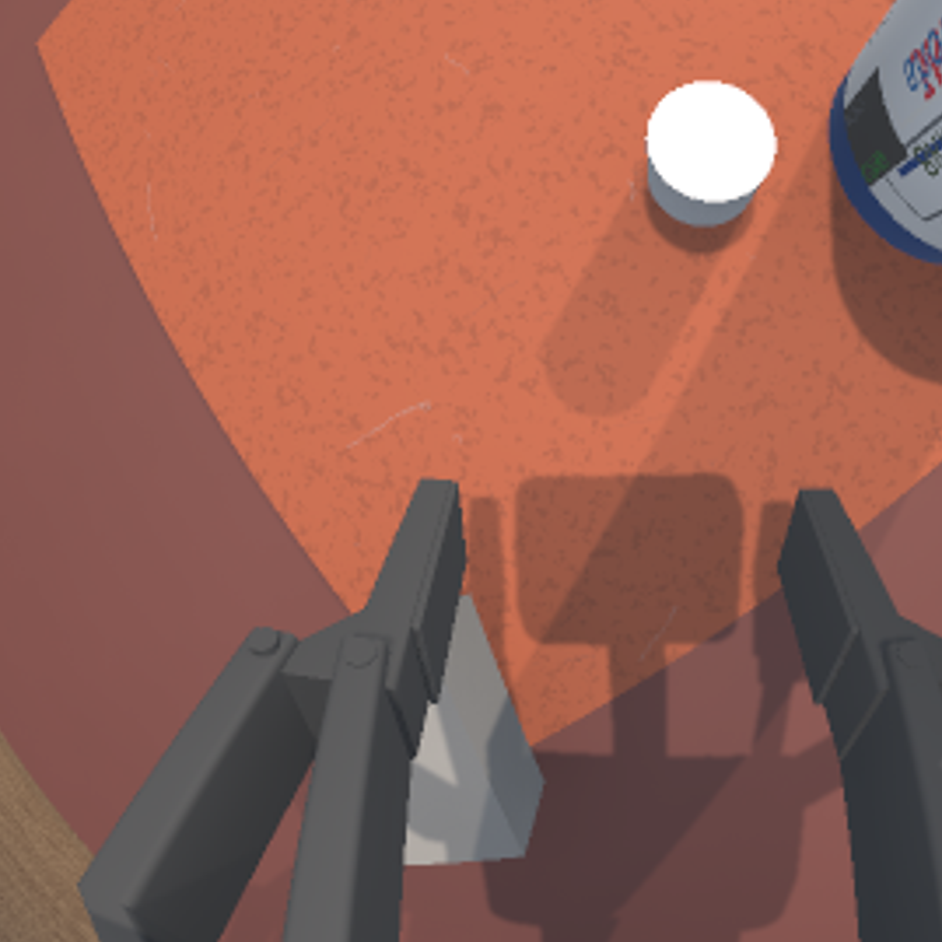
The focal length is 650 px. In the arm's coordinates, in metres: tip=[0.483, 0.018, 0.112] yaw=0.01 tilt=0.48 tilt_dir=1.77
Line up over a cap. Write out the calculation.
Cap: pixel (709, 152)
Spot straight below the gripper: (631, 493)
Error right in the picture ~ 0.015 m
Error up in the picture ~ 0.077 m
Picture right, in the arm's axes = (cos(yaw), sin(yaw)) = (cos(0.01), sin(0.01)) = (1.000, 0.010)
Picture up, in the arm's axes = (-sin(yaw), cos(yaw)) = (-0.010, 1.000)
Move = error right * picture right + error up * picture up = 0.015 * (1.000, 0.010) + 0.077 * (-0.010, 1.000) = (0.014, 0.077) m
Target = tip + move = (0.483, 0.018) + (0.014, 0.077) = (0.497, 0.095) m
Length of the move = sqrt(0.014**2 + 0.077**2) = 0.078 m
Lined up before the move (within 0.02 m)? 0.078 >= 0.02, so no
